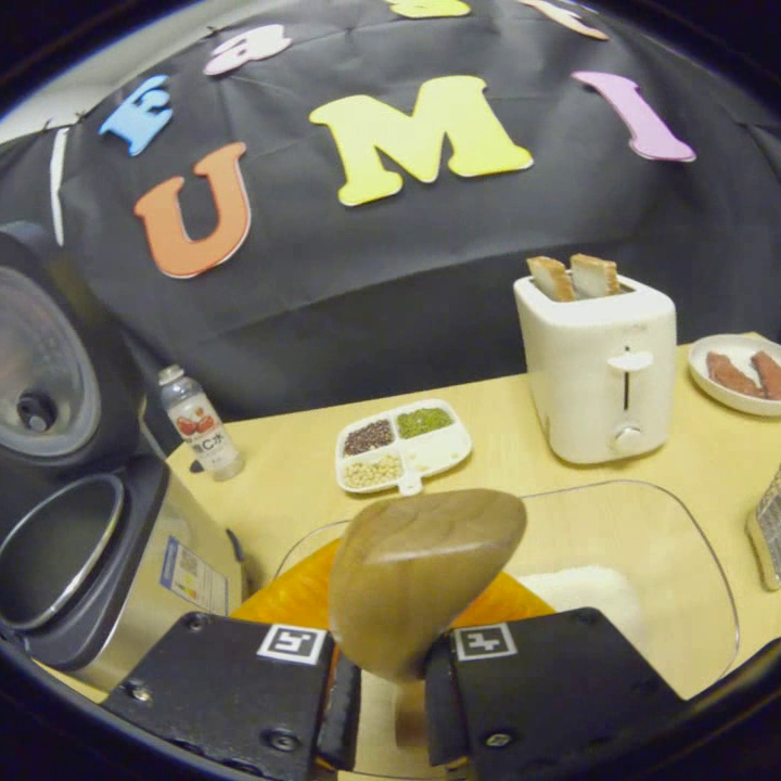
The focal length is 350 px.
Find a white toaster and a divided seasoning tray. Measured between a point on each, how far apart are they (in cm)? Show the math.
White toaster: at (599, 340), depth: about 22.3 cm
Divided seasoning tray: at (396, 459), depth: about 37.7 cm
Offset across the image: about 19.4 cm
Depth offset = 37.7 - 22.3 = 15.4 cm
Total distance = sqrt(offset across the image^2 + depth offset^2) = sqrt(19.4^2 + 15.4^2) = 24.8 cm
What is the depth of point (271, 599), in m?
0.086
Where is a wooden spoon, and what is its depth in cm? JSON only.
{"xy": [430, 543], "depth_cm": 5.7}
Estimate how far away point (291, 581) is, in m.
0.095
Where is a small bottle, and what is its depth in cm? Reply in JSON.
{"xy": [189, 408], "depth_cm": 40.2}
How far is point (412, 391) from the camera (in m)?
0.655
